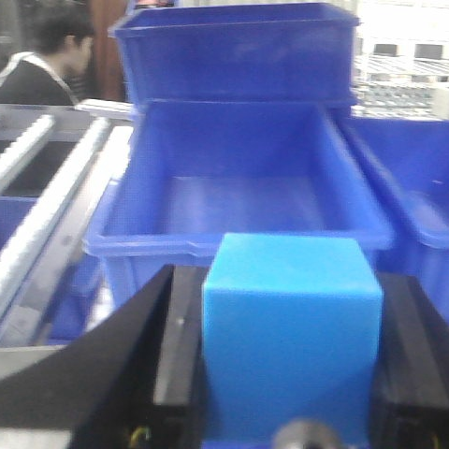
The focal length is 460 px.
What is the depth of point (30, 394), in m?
0.065
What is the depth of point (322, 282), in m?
0.093
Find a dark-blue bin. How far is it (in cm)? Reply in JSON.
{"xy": [216, 168], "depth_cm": 96.0}
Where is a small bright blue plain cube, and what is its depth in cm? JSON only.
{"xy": [293, 303], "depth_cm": 9.0}
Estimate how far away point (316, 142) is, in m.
0.874
